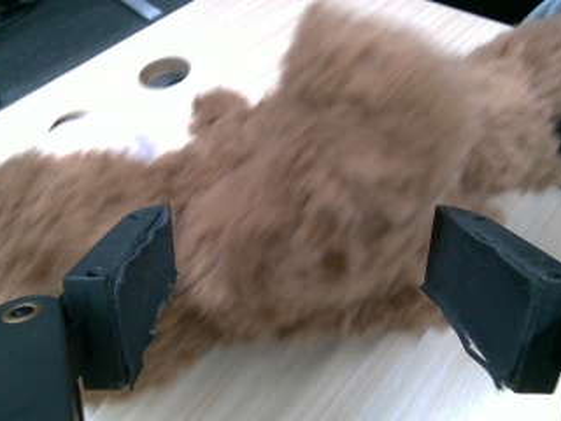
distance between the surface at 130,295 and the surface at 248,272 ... 85 mm
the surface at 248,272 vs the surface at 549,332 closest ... the surface at 549,332
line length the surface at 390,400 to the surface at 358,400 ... 16 mm
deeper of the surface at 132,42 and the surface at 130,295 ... the surface at 132,42
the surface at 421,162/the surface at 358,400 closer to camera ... the surface at 421,162
